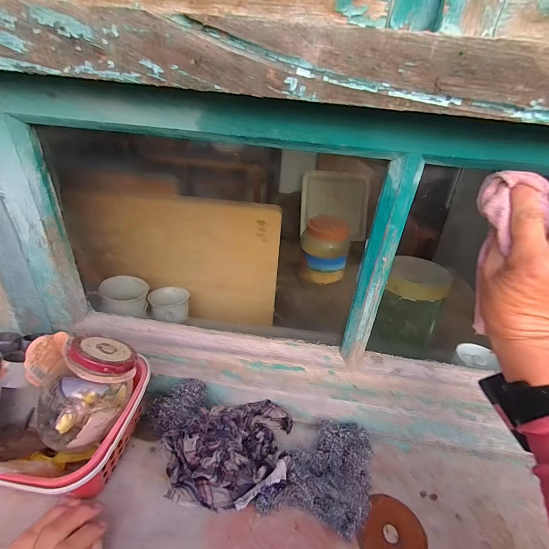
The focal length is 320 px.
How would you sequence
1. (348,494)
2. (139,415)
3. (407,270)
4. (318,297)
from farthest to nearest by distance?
(318,297) > (407,270) > (139,415) > (348,494)

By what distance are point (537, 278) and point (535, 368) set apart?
0.239ft

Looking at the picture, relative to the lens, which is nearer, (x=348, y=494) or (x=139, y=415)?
(x=348, y=494)

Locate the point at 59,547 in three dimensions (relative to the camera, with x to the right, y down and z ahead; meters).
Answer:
(-0.185, 0.235, 0.276)

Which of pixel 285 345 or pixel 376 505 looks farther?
pixel 285 345

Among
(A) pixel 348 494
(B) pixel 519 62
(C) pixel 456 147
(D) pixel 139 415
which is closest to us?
(B) pixel 519 62

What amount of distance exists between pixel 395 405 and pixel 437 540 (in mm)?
134

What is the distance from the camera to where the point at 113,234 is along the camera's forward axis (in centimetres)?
57.3

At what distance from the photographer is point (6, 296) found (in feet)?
1.30

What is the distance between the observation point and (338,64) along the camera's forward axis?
0.740ft

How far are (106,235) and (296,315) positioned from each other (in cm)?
61.6

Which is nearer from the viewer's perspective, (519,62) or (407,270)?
(519,62)

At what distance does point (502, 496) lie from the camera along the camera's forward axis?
1.208 feet

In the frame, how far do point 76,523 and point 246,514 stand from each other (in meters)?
0.16

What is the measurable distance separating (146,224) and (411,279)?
42.9 centimetres

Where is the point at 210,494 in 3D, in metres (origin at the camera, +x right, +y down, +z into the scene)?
(-0.069, 0.235, 0.342)

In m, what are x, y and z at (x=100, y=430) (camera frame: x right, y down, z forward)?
(-0.179, 0.161, 0.330)

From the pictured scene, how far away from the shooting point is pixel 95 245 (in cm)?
56.1

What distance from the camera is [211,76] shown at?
0.24 m

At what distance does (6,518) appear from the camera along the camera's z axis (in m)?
0.32

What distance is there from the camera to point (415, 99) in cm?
23.0

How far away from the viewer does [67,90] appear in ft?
0.94

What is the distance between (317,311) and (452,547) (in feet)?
2.31
